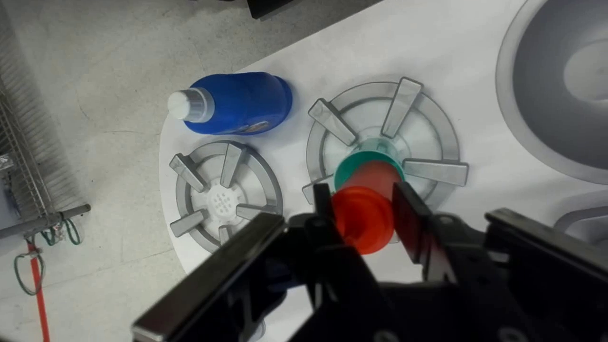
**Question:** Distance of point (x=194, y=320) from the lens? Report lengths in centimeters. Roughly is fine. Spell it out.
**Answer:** Eight centimetres

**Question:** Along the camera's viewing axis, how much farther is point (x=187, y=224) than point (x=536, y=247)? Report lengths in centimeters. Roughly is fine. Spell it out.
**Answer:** Twenty-eight centimetres

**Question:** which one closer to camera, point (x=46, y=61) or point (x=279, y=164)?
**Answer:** Point (x=279, y=164)

